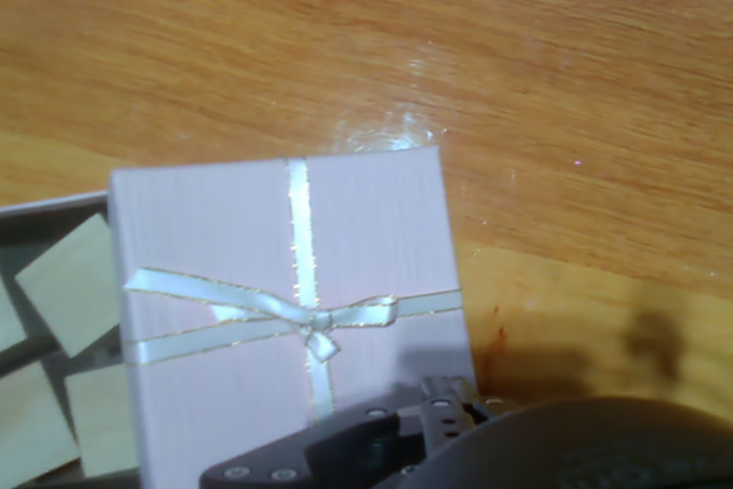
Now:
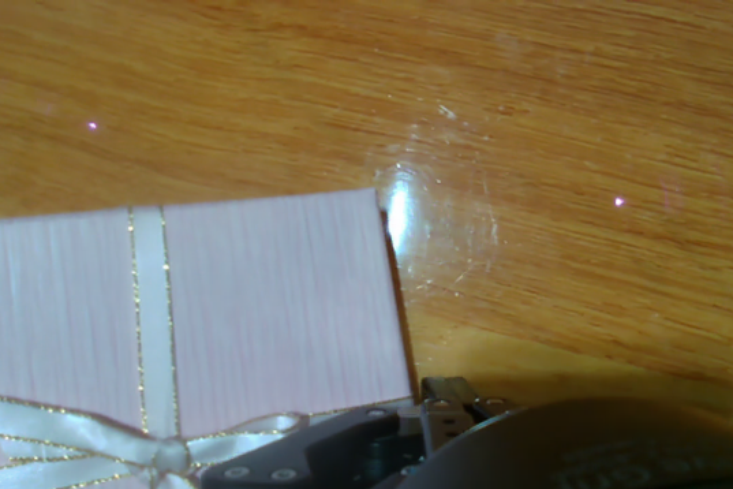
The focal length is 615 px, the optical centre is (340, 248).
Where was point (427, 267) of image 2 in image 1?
[465, 203]
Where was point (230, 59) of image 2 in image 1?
[317, 45]
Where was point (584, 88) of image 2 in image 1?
[579, 76]
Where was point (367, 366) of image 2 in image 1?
[434, 268]
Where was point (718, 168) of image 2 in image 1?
[667, 135]
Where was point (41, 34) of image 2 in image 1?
[164, 20]
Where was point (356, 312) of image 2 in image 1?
[426, 232]
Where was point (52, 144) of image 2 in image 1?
[177, 107]
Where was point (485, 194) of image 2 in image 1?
[507, 151]
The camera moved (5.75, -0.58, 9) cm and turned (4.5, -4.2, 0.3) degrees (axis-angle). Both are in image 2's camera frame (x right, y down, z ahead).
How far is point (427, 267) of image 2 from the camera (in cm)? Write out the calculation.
Same point in image 1: (465, 203)
Lens distortion: small
With the camera's turn undone = (465, 203) rotated by (-4.5, 4.2, -0.3) degrees = (512, 250)
Shift in x = 512 − 427 = 85 px
Pixels from centre = 512 − 340 = 172 px
Depth = (focal length × move right − pixels from centre × move ahead) ÷ shift = (615 × 5.75 − 172 × 9) ÷ 85 = (3536.25 − 1548) ÷ 85 = 1988.25 ÷ 85 = 23.4 cm
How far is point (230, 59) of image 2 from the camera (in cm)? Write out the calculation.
Same point in image 1: (317, 45)
Lens distortion: small
With the camera's turn undone = (317, 45) rotated by (-4.5, 4.2, -0.3) degrees = (361, 97)
Shift in x = 361 − 230 = 131 px
Pixels from centre = 361 − 340 = 21 px
Depth = (focal length × move right − pixels from centre × move ahead) ÷ shift = (615 × 5.75 − 21 × 9) ÷ 131 = (3536.25 − 189) ÷ 131 = 3347.25 ÷ 131 = 25.6 cm
